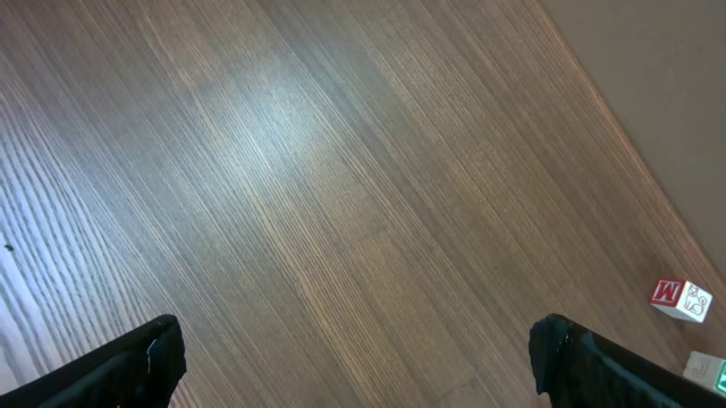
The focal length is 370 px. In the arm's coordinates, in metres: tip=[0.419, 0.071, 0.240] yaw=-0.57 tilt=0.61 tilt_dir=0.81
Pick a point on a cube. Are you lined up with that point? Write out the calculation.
Cube: pixel (678, 298)
Where the gripper would land if lowered straight down: (327, 280)
Offset right in the image ≈ 0.332 m
Offset up in the image ≈ -0.016 m
Image right, in the arm's axes = (cos(yaw), sin(yaw)) = (cos(-0.57), sin(-0.57)) = (0.842, -0.540)
Image up, in the arm's axes = (-sin(yaw), cos(yaw)) = (0.540, 0.842)
Move = offset right · image right + offset up · image up = 0.332 · (0.842, -0.540) + (-0.016) · (0.540, 0.842) = (0.271, -0.193) m
Target = tip + move = (0.419, 0.071) + (0.271, -0.193) = (0.690, -0.122) m
Length of the move = √(0.271² + (-0.193)²) = 0.333 m
Lined up (within 0.02 m)? 0.333 ≥ 0.02, so no
